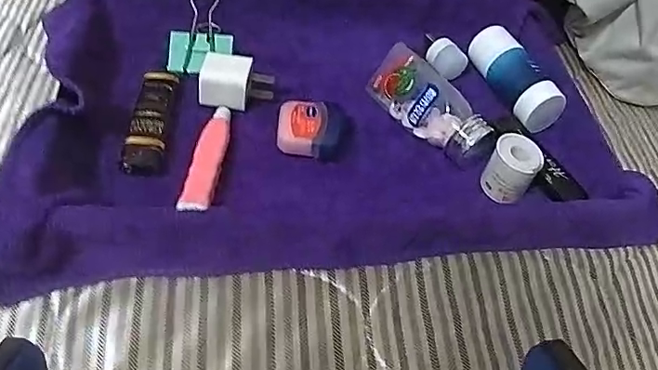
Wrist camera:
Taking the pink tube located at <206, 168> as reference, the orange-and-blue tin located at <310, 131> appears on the right side in the photo.
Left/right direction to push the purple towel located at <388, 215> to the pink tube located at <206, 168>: left.
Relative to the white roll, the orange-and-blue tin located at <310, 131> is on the left in the image.
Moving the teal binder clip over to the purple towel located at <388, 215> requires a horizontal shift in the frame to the right.
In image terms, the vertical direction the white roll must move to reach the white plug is up.
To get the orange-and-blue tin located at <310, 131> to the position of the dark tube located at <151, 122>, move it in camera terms 91 mm left, 6 mm up and 5 mm forward.
